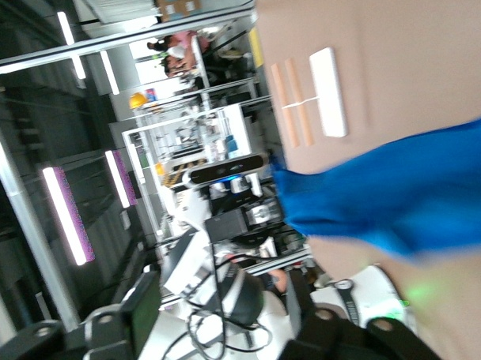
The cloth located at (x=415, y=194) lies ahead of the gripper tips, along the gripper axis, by 63 millimeters.
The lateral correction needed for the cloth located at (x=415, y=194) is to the right.
